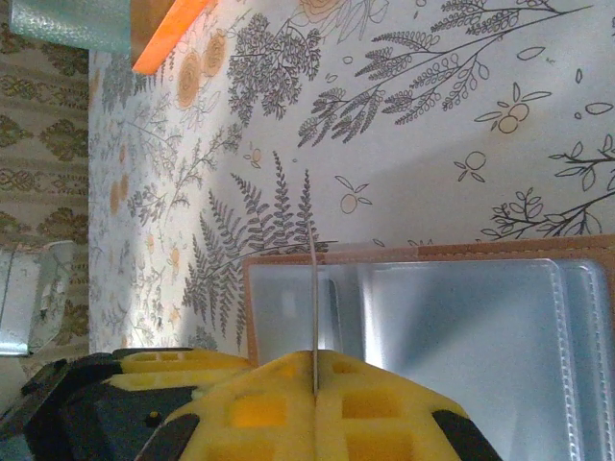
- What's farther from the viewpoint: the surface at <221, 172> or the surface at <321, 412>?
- Of the two, the surface at <221, 172> and the surface at <321, 412>, the farther is the surface at <221, 172>.
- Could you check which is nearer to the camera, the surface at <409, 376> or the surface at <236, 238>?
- Between the surface at <409, 376> and the surface at <236, 238>, the one closer to the camera is the surface at <409, 376>.
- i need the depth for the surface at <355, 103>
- The surface at <355, 103> appears at a camera distance of 5.8 inches.
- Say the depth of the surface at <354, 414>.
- The surface at <354, 414> has a depth from the camera of 2.8 inches.
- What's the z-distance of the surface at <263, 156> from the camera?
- Looking through the camera, the surface at <263, 156> is about 7.7 inches away.
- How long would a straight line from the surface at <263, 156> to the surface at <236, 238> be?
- The surface at <263, 156> and the surface at <236, 238> sit about 2.0 inches from each other.
